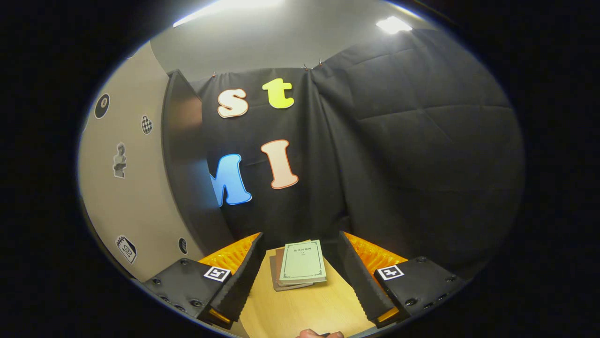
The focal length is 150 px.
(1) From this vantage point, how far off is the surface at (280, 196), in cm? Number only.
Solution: 41
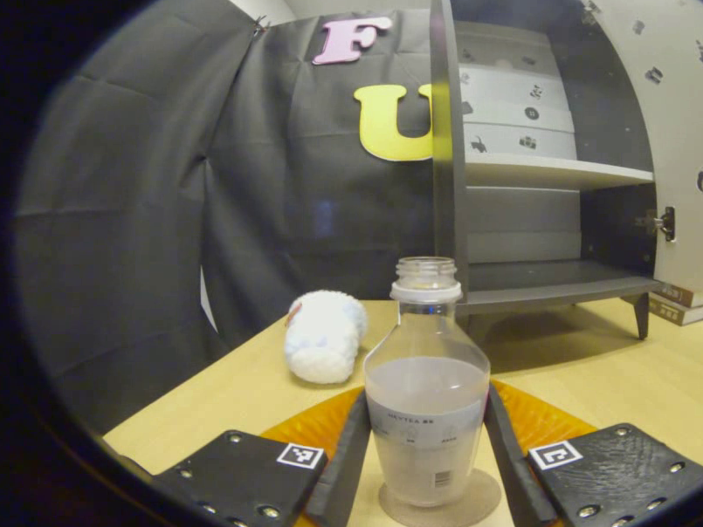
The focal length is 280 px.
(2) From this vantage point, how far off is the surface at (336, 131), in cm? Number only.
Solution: 76
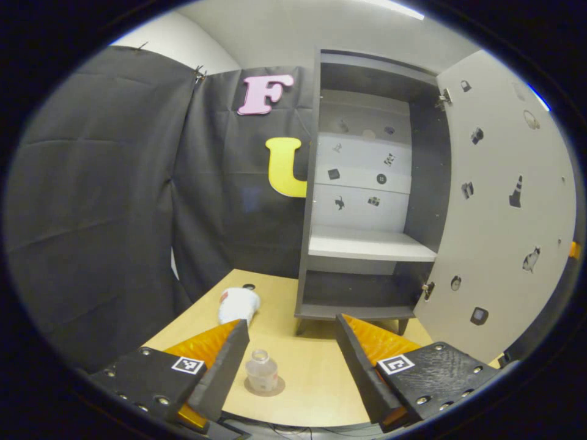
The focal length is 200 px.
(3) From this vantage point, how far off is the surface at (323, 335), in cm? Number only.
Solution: 53
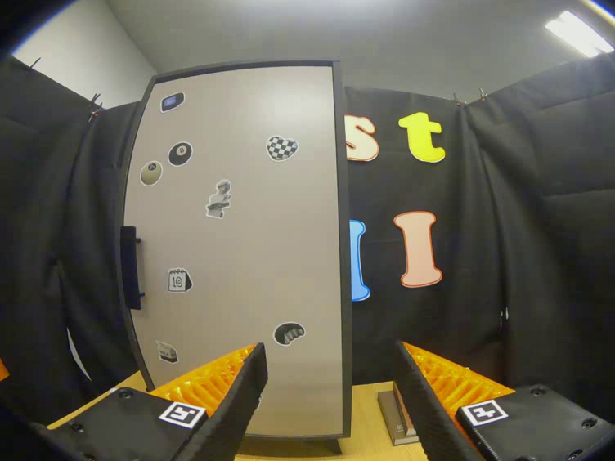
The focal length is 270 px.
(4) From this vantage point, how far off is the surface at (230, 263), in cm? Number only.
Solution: 37
